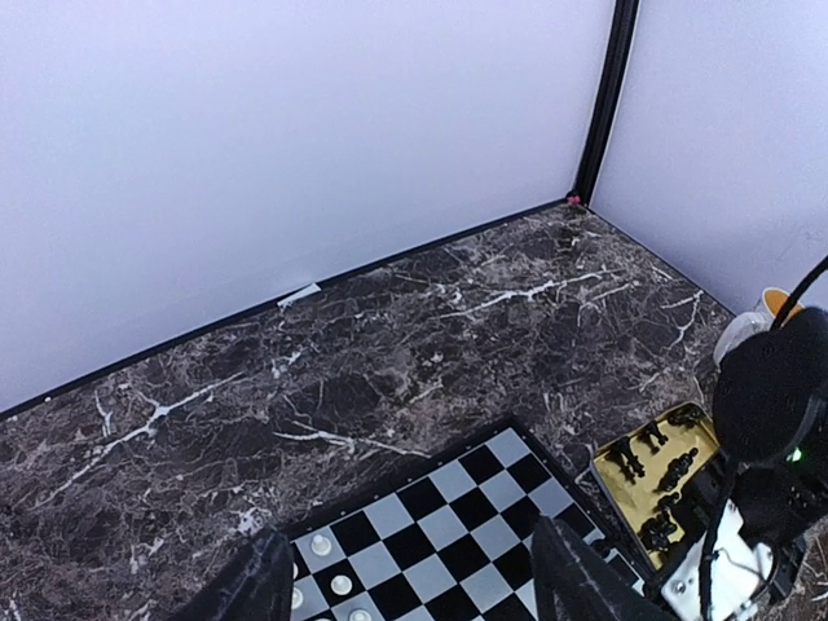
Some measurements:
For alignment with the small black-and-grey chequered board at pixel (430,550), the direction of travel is right.
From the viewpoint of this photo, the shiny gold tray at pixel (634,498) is 36.3 centimetres away.
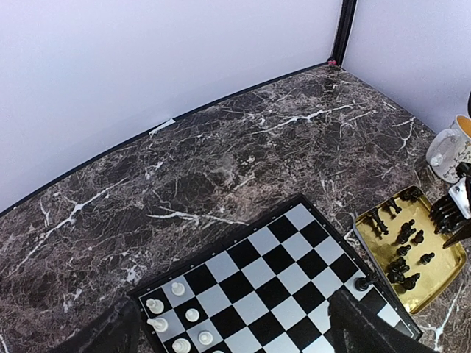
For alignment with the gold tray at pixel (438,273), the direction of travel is right.
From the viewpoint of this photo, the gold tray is 27.9 centimetres away.
